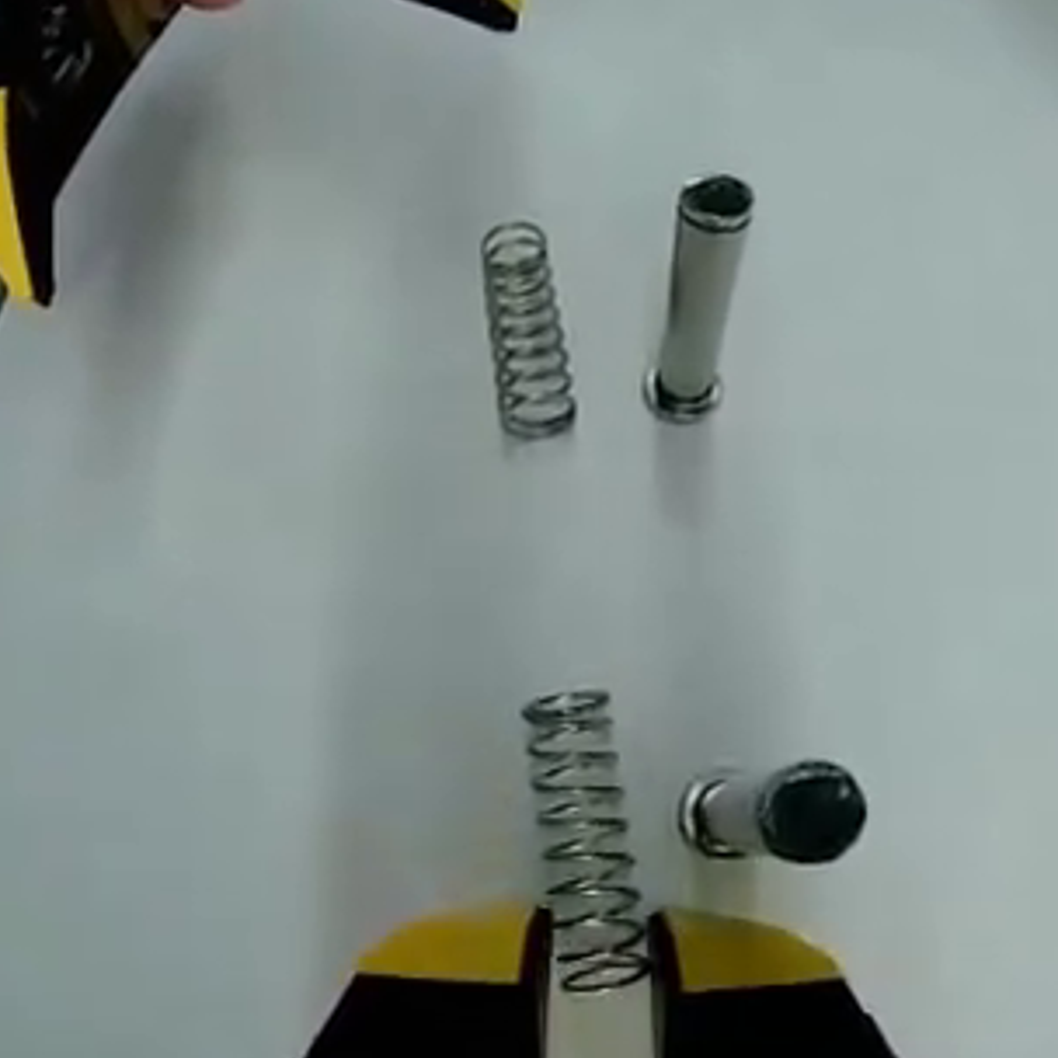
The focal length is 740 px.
Which is true of the pin compared with the flat-lying spring: it is farther from the camera, or it is closer to the camera?
Answer:
closer
Given that the flat-lying spring won't move, must the pin go left or right to reach it?
Answer:
left
Looking at this image, is the flat-lying spring too wide for a gripper whose fingers open to 40 millimetres? Yes or no?
Answer:
no
